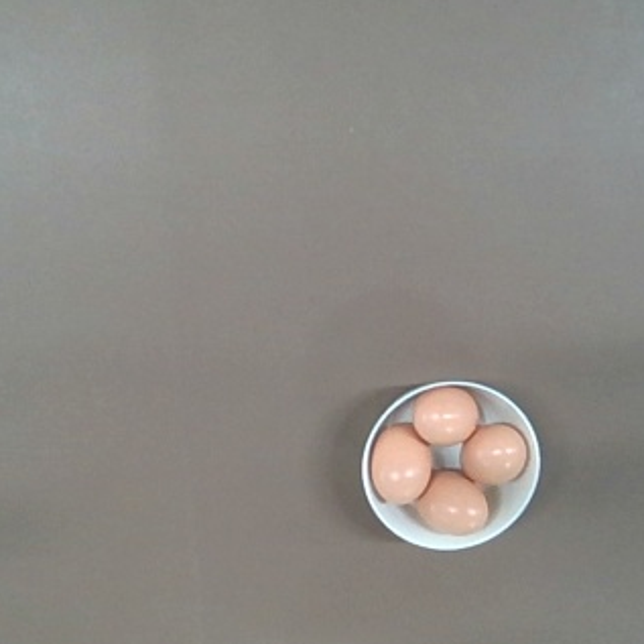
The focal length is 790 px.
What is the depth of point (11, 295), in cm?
54.3
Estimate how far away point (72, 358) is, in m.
0.553
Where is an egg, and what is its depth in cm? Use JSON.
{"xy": [399, 454], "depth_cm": 52.1}
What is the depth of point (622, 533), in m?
0.582
